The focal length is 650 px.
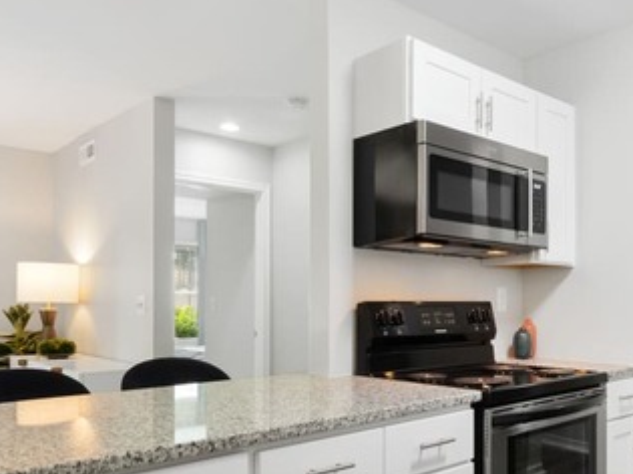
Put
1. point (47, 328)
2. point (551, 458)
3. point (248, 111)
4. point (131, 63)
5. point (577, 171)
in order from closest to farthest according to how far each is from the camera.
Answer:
1. point (551, 458)
2. point (577, 171)
3. point (131, 63)
4. point (248, 111)
5. point (47, 328)

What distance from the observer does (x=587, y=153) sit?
2976 mm

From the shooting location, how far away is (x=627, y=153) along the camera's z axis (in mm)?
2792

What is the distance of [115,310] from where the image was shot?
489cm

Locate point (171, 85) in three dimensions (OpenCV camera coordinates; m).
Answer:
(-0.82, -0.89, 4.26)

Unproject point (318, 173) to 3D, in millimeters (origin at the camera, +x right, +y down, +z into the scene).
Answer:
(22, -239, 2596)

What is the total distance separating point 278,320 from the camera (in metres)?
5.33

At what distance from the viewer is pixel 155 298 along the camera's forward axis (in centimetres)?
439

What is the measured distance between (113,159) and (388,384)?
11.2 ft

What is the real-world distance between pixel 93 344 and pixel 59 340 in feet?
1.01

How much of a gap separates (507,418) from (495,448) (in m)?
0.11

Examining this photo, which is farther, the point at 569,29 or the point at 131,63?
the point at 131,63

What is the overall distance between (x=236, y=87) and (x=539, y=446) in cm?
288

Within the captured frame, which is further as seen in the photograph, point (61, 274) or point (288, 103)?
point (61, 274)

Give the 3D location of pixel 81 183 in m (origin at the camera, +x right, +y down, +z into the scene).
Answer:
(-1.78, -0.39, 5.63)

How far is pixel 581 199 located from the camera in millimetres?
2986

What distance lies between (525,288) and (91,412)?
2.23 m

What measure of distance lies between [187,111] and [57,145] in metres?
1.79

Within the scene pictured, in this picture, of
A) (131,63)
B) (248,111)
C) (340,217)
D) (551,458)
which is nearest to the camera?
(551,458)

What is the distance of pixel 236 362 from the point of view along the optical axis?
563 cm

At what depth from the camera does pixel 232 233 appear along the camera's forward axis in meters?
5.82

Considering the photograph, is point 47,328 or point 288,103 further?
point 47,328

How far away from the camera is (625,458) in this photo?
8.23 feet
